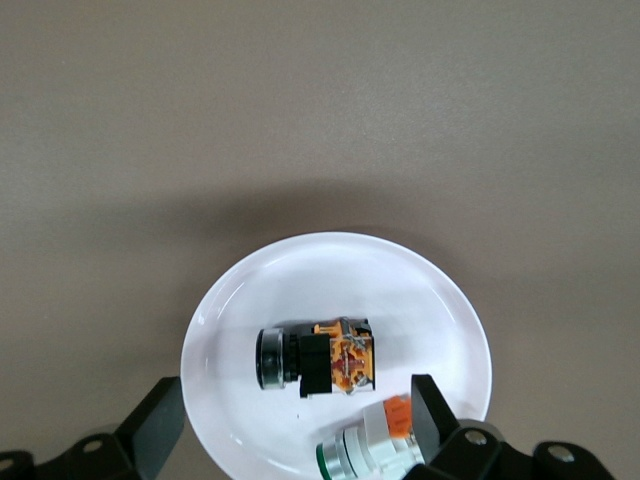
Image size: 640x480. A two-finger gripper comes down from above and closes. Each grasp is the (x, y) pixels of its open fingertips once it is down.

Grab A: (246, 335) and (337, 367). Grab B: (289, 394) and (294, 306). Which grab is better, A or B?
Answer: B

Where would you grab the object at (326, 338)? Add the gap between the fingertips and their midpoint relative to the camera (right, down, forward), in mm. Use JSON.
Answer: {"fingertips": [[312, 293], [331, 405]], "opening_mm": 74, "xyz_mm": [0, 66, 233]}

